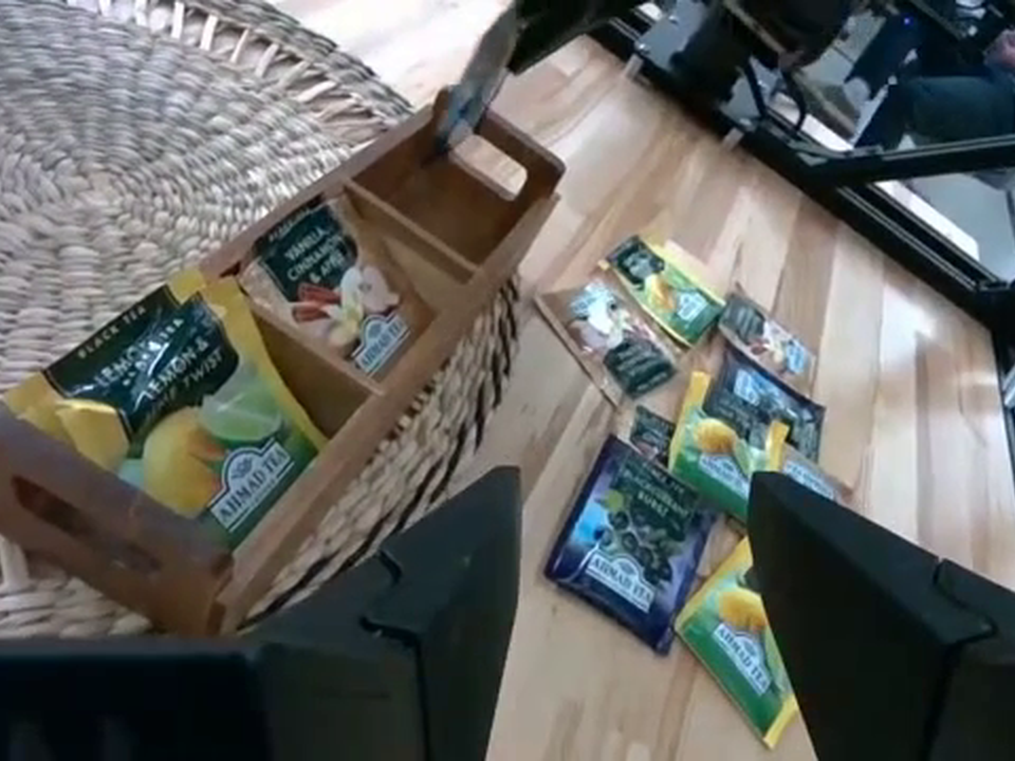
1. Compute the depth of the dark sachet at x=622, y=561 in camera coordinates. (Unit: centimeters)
Somewhere near 29.3 cm.
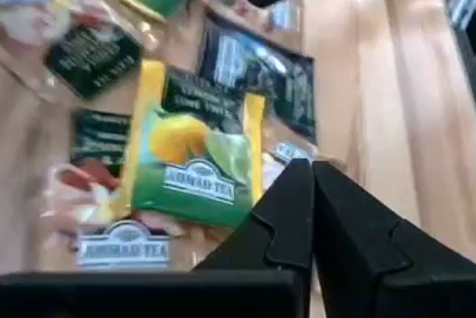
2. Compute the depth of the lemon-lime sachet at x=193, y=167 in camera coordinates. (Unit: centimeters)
Somewhere near 19.1 cm.
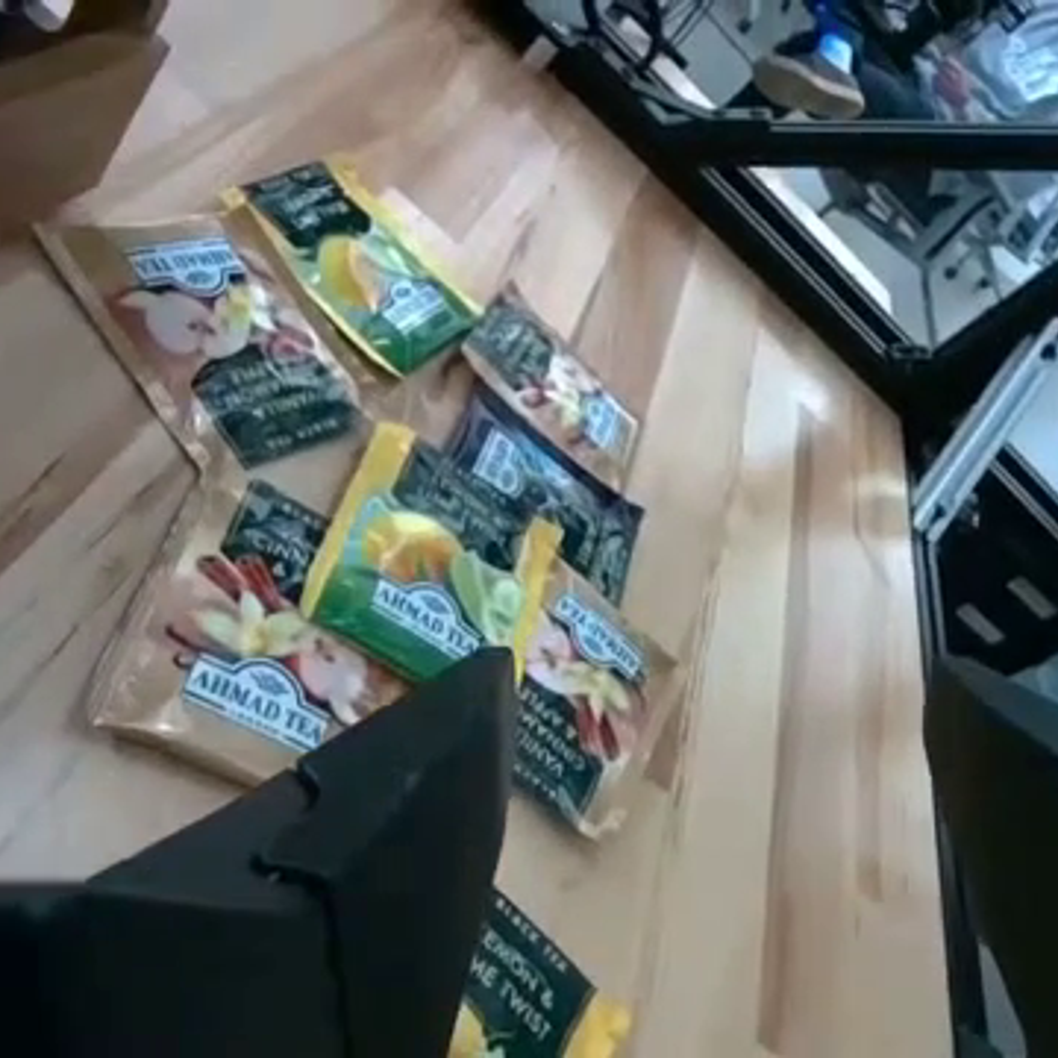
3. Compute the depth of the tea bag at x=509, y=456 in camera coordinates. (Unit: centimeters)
Somewhere near 31.1 cm.
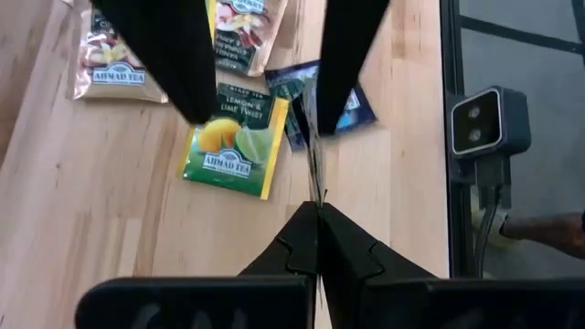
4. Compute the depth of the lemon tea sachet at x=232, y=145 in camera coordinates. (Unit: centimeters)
Somewhere near 21.0 cm.
